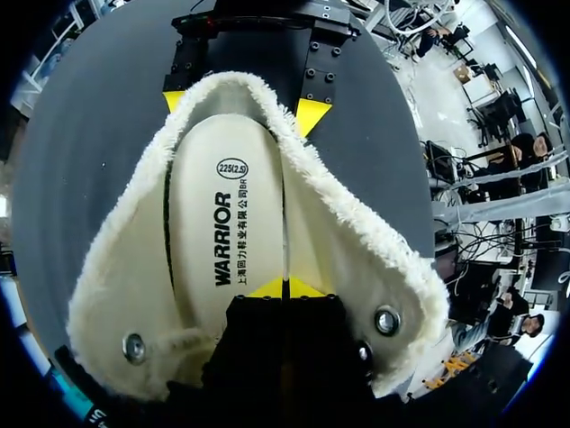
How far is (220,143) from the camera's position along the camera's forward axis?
8.9cm

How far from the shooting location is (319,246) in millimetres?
89

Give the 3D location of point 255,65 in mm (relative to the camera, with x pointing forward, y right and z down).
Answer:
(129, -27, -130)

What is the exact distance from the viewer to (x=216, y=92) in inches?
3.27

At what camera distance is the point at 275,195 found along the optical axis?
3.83 inches

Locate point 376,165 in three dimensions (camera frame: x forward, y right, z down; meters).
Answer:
(0.144, 0.078, -0.041)

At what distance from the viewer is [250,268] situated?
0.095m

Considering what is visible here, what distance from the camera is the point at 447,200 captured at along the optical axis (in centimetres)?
85.5

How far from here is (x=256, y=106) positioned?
0.296ft

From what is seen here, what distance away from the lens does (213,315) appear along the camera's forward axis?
0.088m

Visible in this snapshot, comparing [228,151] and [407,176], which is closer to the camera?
[228,151]

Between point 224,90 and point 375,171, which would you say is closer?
point 224,90

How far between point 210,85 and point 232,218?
0.240ft

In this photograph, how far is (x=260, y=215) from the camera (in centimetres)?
9.5

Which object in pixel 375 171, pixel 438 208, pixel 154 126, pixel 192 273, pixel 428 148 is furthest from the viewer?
pixel 438 208

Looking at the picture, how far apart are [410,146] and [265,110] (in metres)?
0.155

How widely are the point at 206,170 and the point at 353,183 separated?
105 millimetres

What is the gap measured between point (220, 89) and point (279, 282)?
0.360 ft

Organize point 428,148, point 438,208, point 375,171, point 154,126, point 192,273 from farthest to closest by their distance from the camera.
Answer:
point 438,208, point 428,148, point 375,171, point 154,126, point 192,273

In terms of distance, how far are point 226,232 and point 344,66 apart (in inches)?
7.65

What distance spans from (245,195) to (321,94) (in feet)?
0.249

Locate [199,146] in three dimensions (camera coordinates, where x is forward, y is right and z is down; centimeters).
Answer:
(8.5, -4.3, -3.4)

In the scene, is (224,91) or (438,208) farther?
(438,208)
